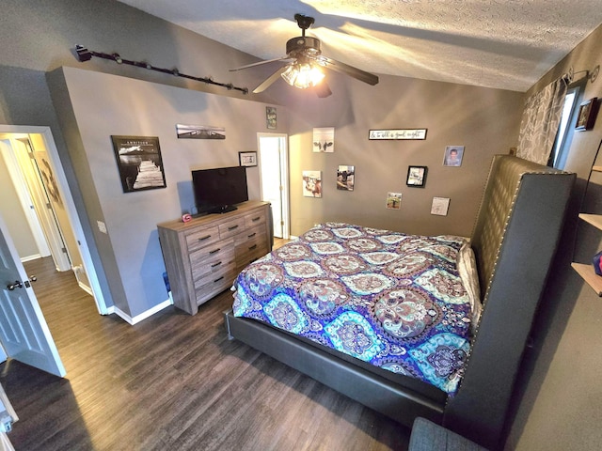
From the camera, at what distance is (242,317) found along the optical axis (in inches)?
90.7

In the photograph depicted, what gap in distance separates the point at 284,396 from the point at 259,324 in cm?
59

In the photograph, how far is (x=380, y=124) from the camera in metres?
3.71

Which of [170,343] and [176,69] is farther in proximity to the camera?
[176,69]

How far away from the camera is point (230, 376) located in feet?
6.93

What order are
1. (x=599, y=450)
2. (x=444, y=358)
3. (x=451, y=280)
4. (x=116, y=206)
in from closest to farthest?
(x=599, y=450) → (x=444, y=358) → (x=451, y=280) → (x=116, y=206)

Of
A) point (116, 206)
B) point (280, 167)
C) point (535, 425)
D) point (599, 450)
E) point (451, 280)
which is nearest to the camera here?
point (599, 450)

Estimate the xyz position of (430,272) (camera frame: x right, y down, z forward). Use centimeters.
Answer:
(110, 40, 205)

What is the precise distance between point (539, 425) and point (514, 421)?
352mm

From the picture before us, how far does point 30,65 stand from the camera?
6.84ft

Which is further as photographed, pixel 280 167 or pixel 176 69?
pixel 280 167

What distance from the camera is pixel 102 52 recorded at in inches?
95.5

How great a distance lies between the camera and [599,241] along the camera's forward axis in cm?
96

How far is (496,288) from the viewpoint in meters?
1.19

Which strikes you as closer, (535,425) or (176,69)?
(535,425)

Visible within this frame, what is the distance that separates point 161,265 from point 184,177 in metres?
1.12

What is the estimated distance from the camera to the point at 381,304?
5.70 ft

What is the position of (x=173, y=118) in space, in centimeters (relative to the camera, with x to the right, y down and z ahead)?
(-148, -124, 280)

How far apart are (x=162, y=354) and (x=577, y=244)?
3115 millimetres

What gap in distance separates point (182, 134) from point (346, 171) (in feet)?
8.32

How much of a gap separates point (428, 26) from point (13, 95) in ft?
11.0

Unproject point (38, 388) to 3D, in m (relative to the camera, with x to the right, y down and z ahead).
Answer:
(-2.19, 1.36, 2.01)

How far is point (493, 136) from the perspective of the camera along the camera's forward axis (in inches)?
122
